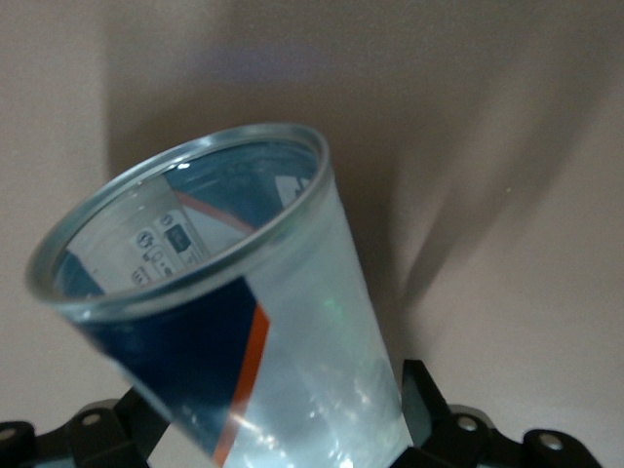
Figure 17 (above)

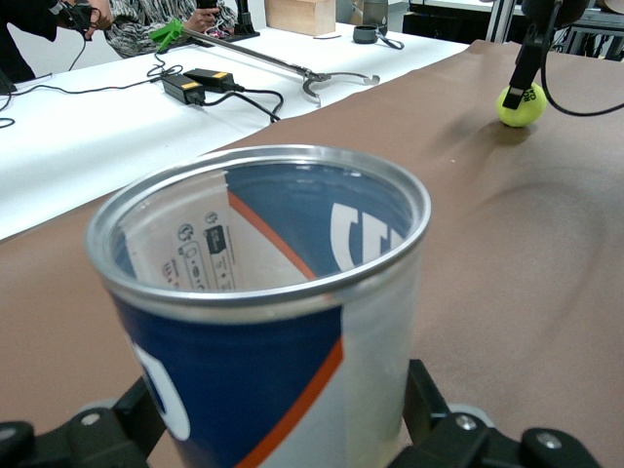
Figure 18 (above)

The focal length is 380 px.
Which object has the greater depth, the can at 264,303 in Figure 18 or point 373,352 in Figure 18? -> point 373,352 in Figure 18
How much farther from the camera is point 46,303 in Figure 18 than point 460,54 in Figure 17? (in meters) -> 0.228 m
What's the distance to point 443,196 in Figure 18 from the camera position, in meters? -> 0.453 m
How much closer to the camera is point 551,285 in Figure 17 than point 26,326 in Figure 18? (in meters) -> 0.153 m
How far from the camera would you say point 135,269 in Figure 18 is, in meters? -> 0.119 m
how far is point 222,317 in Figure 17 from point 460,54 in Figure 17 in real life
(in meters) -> 0.101 m
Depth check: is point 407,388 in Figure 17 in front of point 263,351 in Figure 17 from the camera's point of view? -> no
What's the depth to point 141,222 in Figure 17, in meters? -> 0.126 m
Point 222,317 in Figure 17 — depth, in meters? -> 0.088 m
